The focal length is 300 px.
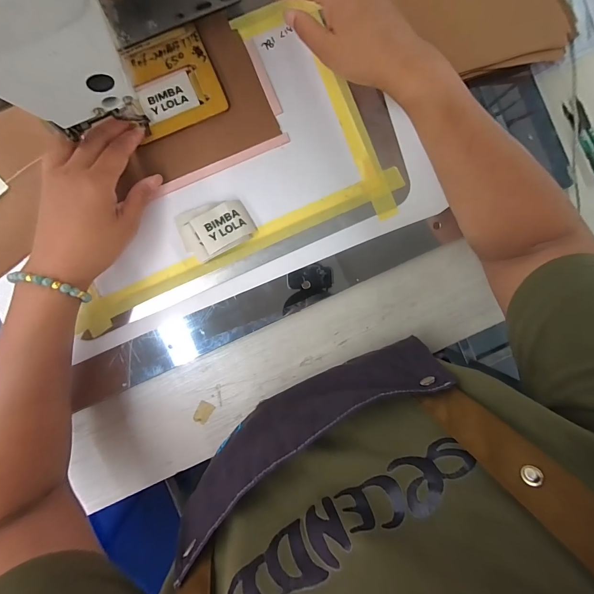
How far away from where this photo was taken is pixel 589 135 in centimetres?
33.4

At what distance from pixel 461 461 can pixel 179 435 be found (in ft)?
0.97

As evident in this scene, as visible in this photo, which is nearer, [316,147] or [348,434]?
[348,434]

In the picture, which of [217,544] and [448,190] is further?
[448,190]

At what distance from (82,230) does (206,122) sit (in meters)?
0.16

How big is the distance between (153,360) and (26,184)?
22.0 centimetres

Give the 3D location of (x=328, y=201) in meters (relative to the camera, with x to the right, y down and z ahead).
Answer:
(0.036, -0.106, 0.326)

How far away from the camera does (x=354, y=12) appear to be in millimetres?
232

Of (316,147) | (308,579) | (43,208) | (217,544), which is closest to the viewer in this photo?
(308,579)

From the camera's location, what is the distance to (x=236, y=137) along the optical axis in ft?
1.04

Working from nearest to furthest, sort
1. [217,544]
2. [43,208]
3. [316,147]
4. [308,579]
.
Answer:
[308,579] < [217,544] < [43,208] < [316,147]

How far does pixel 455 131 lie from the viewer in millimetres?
260

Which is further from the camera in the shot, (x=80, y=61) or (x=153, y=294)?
(x=153, y=294)

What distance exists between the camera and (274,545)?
204 mm

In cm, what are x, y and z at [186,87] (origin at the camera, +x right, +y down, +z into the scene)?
(-11.6, -22.3, 31.4)

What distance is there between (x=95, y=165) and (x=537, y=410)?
38.4 cm

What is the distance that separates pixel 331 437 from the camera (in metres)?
0.24

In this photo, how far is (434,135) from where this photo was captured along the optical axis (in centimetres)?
27.4

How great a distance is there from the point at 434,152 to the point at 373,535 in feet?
1.02

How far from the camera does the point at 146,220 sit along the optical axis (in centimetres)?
32.2

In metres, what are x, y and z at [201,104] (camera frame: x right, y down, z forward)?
(-0.100, -0.205, 0.314)

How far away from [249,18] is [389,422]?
421mm

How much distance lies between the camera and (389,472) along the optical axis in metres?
0.21
